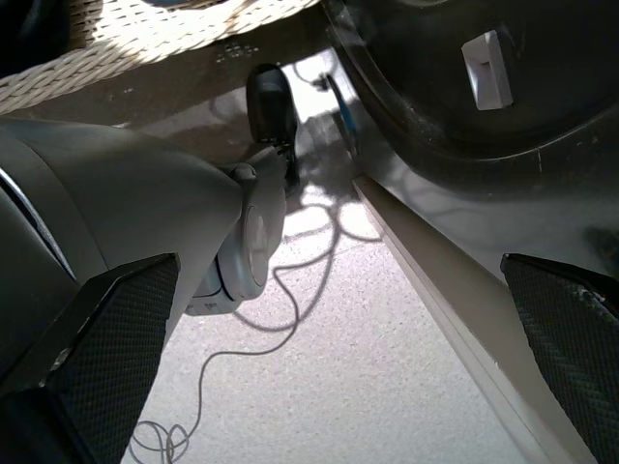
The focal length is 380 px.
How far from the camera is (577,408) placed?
0.08 meters

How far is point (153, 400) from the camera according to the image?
612 mm

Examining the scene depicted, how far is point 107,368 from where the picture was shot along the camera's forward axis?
0.07 meters

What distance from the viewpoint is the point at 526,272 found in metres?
0.09

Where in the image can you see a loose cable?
(297, 319)

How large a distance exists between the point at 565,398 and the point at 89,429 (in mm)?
97

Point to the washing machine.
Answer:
[455, 87]

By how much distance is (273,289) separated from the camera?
572 millimetres

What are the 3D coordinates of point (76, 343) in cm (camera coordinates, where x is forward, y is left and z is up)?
(6.4, 3.9, -1.9)

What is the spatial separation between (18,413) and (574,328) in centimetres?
10.1

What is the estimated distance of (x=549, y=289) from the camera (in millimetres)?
85

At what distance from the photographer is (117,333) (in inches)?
2.97

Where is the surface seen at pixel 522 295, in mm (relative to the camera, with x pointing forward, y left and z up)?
(97, -56, -17)

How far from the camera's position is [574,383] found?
8.1 cm

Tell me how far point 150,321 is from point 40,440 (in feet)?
0.11

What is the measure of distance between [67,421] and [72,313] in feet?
0.07
